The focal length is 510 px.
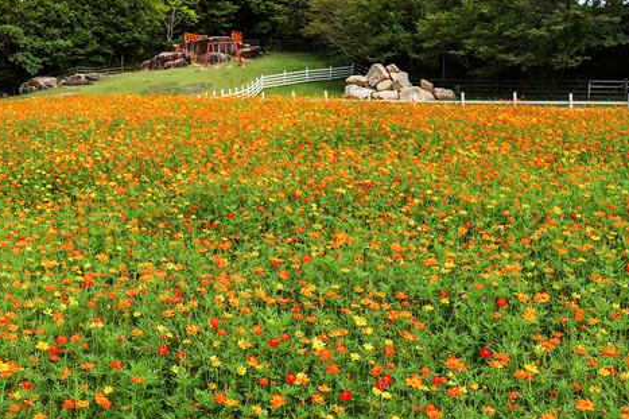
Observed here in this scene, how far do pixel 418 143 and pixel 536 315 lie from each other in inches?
268

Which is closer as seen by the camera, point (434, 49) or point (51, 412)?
point (51, 412)

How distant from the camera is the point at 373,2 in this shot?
112 ft

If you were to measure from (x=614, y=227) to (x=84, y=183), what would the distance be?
26.7 feet

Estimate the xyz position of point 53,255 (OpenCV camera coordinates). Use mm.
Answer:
(-3035, 530, 5842)

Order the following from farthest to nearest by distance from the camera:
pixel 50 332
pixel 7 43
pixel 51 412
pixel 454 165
pixel 7 43 → pixel 454 165 → pixel 50 332 → pixel 51 412

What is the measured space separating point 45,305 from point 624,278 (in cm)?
559

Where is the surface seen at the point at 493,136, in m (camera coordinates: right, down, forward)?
(3.87, -1.59, 11.32)

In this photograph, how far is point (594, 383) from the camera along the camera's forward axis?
12.4ft

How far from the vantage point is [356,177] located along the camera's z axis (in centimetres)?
860

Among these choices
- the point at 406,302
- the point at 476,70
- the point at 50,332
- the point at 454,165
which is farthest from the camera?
the point at 476,70

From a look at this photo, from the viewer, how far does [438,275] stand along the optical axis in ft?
17.9

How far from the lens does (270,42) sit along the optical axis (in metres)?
60.3

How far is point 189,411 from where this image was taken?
3.49 meters

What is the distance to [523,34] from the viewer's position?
1046 inches

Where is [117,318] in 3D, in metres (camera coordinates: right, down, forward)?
(-1.82, 1.01, 4.70)

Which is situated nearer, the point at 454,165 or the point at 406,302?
the point at 406,302

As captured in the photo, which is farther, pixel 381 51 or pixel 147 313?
pixel 381 51

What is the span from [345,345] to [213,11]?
61.4 metres

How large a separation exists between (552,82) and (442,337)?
28527mm

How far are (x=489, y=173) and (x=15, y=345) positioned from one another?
23.1ft

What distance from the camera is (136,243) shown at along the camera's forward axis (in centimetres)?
609

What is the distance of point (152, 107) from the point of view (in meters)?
15.9
